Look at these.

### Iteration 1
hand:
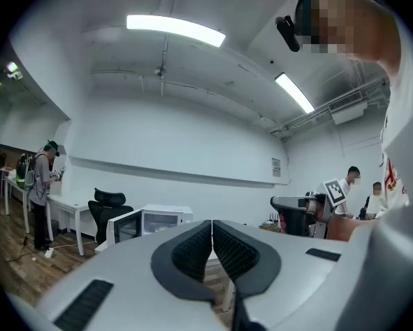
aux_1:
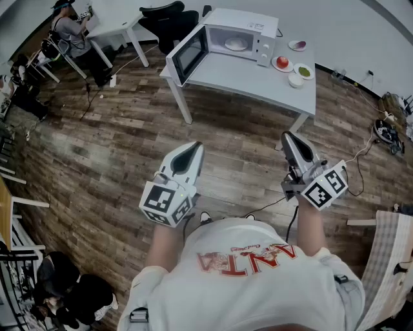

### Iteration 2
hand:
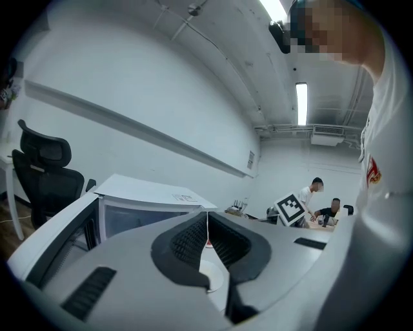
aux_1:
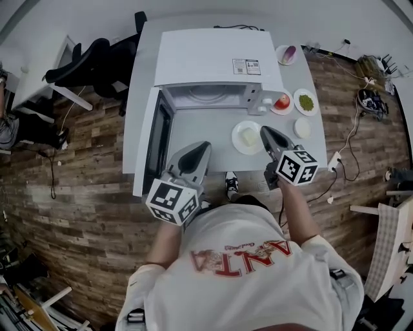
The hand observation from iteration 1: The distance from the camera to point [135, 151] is 5.4 ft.
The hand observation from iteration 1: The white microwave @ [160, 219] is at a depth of 3.2 ft.
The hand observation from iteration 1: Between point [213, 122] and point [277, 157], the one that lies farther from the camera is point [277, 157].
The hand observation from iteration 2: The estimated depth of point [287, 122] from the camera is 7.8 ft.
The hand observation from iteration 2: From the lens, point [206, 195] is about 6.6 ft away.
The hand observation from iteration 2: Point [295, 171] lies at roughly 8.2 ft from the camera.
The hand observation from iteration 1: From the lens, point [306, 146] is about 8.0 ft away.
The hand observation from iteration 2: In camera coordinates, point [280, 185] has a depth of 8.9 ft.
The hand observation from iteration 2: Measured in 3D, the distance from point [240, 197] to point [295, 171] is 6.6 ft.
